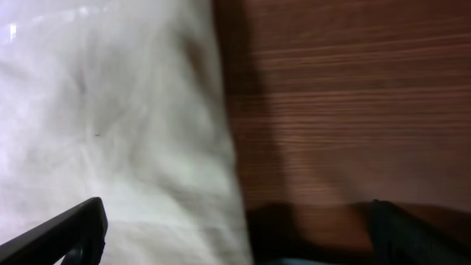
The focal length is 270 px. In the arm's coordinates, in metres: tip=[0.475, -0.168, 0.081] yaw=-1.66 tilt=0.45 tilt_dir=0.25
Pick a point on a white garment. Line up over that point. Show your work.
White garment: at (103, 127)
Where the gripper would land: (265, 164)
Offset right in the image ≈ -0.092 m
Offset up in the image ≈ 0.025 m
Image right, in the arm's axes = (cos(yaw), sin(yaw)) = (cos(-1.66), sin(-1.66)) = (-0.089, -0.996)
Image up, in the arm's axes = (-sin(yaw), cos(yaw)) = (0.996, -0.089)
Move = offset right × image right + offset up × image up = -0.092 × (-0.089, -0.996) + 0.025 × (0.996, -0.089) = (0.033, 0.089) m
New position = tip + move = (0.475, -0.168) + (0.033, 0.089) = (0.508, -0.079) m
Distance to move = √(0.033² + 0.089²) = 0.095 m
Already lined up (within 0.02 m)? 0.095 ≥ 0.02, so no
